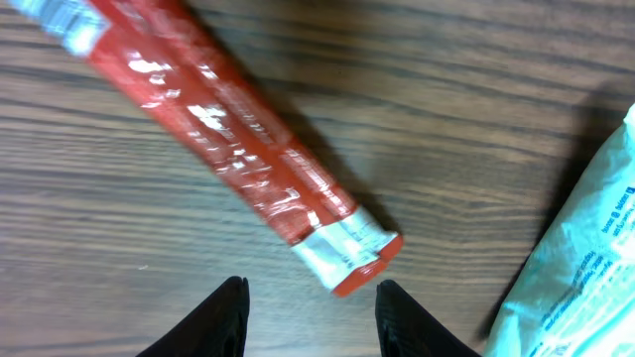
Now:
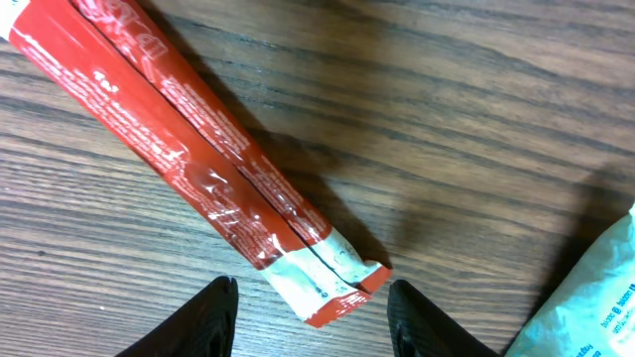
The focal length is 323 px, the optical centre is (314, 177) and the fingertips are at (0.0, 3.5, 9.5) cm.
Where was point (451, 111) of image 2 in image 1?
[454, 45]
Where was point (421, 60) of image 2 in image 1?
out of view
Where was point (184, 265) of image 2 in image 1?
[214, 219]
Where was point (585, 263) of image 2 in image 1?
[586, 177]
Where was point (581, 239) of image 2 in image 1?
[582, 159]
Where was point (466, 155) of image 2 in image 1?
[470, 86]
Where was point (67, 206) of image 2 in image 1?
[104, 171]
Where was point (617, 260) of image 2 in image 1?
[614, 168]
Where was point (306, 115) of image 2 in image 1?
[314, 60]
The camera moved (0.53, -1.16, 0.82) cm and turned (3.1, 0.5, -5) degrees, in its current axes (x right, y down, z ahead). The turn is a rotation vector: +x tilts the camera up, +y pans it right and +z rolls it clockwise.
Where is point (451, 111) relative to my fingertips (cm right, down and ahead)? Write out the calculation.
Match in image 1: (454, 45)
Lens distortion: small
With the camera's turn undone = (454, 45) rotated by (-3.1, -0.5, 5) degrees = (458, 78)
Shift in y = 78 − 111 = -33 px
Pixels from centre = 78 − 177 = -99 px
Depth = (focal length × move down − pixels from centre × move ahead) ÷ shift = (323 × (-1.16) − (-99) × 0.82) ÷ (-33) = (-374.68 − (-81.18)) ÷ (-33) = -293.5 ÷ (-33) = 8.9 cm
Right of the camera = (x − centre x) × depth ÷ focal length = (451 − 314) × 8.9 ÷ 323 = 3.8 cm
Down from the camera = (y − centre y) × depth ÷ focal length = (111 − 177) × 8.9 ÷ 323 = -1.8 cm
Offset = (right, down, depth) − fingertips = (3.8, -1.8, 8.9) − (0.0, 3.5, 9.5) = (3.8, -5.3, -0.6) cm
Would closing now pinch that exact spot? no
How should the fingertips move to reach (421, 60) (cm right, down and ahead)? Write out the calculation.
Match in image 1: out of view, so can't triangulate
Depth ≈ 7.9 cm
Right of the camera = (x − centre x) × depth ÷ focal length = (421 − 314) × 7.9 ÷ 323 = 2.6 cm
Down from the camera = (y − centre y) × depth ÷ focal length = (60 − 177) × 7.9 ÷ 323 = -2.9 cm
Offset = (right, down, depth) − fingertips = (2.6, -2.9, 7.9) − (0.0, 3.5, 9.5) = (2.6, -6.4, -1.6) cm
Would closing now pinch that exact spot? no
